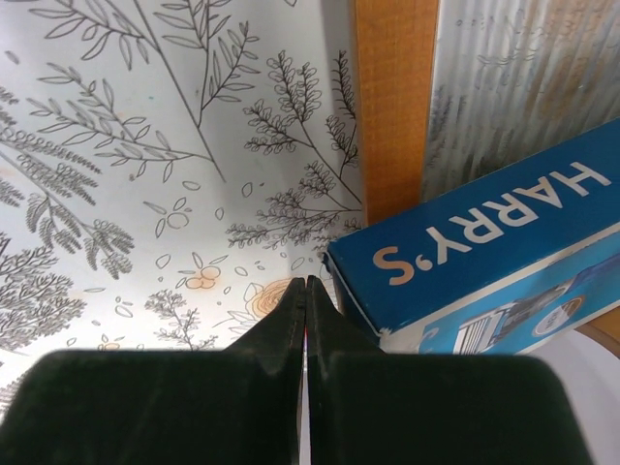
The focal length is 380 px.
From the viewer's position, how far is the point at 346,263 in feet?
0.371

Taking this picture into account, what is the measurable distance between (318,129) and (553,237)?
82 mm

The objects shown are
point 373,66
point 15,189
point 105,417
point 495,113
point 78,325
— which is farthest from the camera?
point 78,325

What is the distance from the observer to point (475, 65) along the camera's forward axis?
13.2 cm

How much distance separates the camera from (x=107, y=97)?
10.5cm

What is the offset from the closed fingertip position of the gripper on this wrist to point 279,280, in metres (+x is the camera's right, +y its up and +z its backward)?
(-0.014, -0.003, -0.045)

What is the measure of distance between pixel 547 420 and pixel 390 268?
80 mm

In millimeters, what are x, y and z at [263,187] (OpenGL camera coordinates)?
(-18, 19, -146)

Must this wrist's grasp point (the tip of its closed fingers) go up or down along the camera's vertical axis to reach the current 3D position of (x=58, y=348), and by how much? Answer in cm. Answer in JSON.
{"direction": "down", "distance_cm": 3.5}

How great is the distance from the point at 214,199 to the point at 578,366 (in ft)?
1.108

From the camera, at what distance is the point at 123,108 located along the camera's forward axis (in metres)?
0.108

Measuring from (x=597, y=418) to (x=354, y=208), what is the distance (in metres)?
0.285

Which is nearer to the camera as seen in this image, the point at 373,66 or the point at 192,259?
the point at 373,66

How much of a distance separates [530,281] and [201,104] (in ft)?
0.372

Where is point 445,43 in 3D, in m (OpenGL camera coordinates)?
(0.044, 0.063, -0.122)

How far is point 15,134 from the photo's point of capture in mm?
105

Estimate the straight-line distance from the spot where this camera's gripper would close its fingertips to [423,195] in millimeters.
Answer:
70

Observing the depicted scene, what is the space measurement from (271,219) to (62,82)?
0.085 m

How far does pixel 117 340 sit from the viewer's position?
7.52 inches

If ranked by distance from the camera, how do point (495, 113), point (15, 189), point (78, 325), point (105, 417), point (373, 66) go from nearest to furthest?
point (105, 417) → point (373, 66) → point (15, 189) → point (495, 113) → point (78, 325)

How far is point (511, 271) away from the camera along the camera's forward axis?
0.345 ft

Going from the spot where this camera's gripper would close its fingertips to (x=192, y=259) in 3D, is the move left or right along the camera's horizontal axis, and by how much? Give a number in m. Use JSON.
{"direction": "left", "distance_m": 0.049}

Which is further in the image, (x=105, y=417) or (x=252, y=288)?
(x=252, y=288)

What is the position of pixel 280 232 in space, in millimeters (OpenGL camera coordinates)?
(-13, 2, -167)

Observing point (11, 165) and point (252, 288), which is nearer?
point (11, 165)

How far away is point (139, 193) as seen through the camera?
0.430ft

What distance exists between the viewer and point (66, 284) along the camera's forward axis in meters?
0.152
